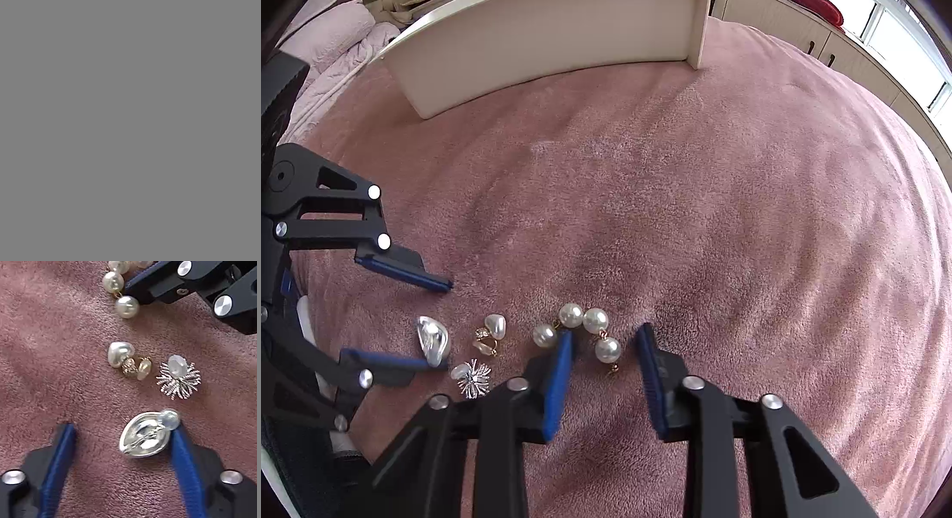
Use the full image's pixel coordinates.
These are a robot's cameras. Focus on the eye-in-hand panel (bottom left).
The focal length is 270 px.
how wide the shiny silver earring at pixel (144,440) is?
about 1.9 cm
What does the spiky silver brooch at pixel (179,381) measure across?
about 2.1 cm
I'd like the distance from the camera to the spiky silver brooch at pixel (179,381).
about 12.3 cm
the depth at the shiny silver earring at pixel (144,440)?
about 11.2 cm
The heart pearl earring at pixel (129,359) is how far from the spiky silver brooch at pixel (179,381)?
about 2.6 cm
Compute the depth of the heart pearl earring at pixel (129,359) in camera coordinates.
about 12.5 cm
